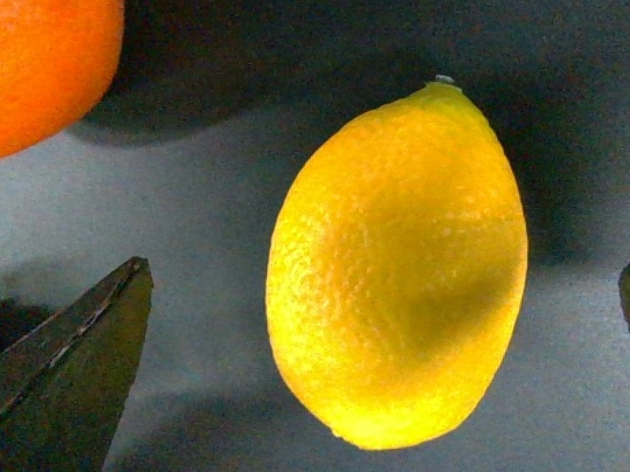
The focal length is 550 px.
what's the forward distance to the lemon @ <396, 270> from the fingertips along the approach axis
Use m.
The lemon @ <396, 270>: 0.005 m.
